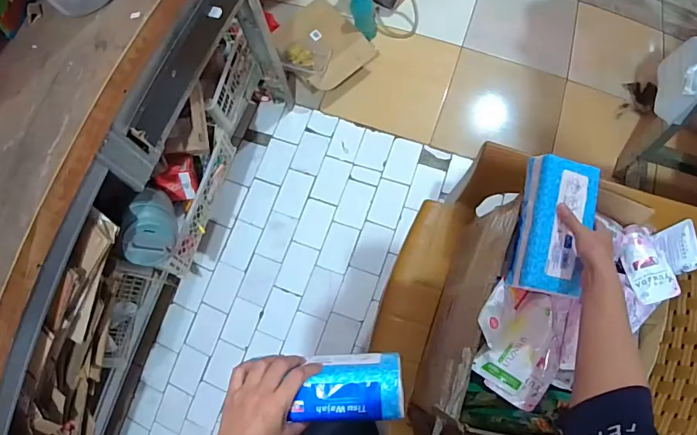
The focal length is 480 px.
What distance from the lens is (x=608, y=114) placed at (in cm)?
140.8

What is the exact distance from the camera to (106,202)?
2.886ft

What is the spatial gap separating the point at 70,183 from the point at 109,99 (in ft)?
0.532

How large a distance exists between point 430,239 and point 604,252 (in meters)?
0.475

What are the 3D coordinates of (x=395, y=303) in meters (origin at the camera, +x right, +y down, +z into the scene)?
(0.097, 0.182, 0.980)

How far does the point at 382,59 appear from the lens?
5.142 feet

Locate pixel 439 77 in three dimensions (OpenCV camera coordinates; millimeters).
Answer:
(314, -474, 1548)

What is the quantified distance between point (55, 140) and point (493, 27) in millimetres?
1436

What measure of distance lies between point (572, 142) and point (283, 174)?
946 millimetres

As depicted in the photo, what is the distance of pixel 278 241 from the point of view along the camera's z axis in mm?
1446

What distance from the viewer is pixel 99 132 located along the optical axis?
724mm

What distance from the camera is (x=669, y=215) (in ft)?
2.252

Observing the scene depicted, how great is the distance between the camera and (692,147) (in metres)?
1.354

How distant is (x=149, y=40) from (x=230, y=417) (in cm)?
65.6

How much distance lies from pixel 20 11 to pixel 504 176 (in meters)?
1.093

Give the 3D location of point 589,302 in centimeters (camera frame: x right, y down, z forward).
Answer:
(28.4, 11.0, 50.9)

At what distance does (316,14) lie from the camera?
152.9cm

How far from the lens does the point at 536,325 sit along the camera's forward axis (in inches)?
26.20
